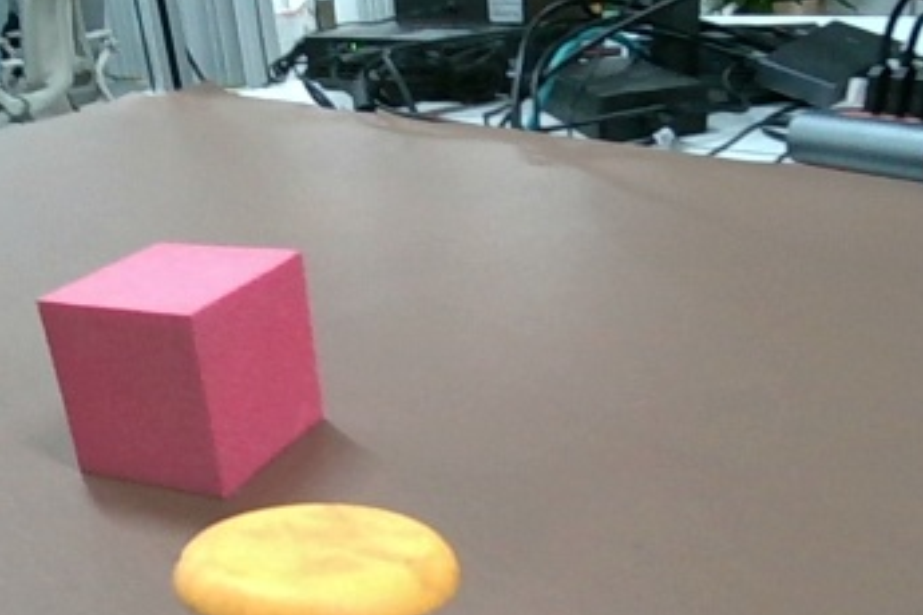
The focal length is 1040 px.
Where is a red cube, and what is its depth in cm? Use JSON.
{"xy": [183, 356], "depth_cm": 29.1}
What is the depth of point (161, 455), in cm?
31.4
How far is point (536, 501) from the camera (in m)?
0.292
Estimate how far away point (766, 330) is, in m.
0.385
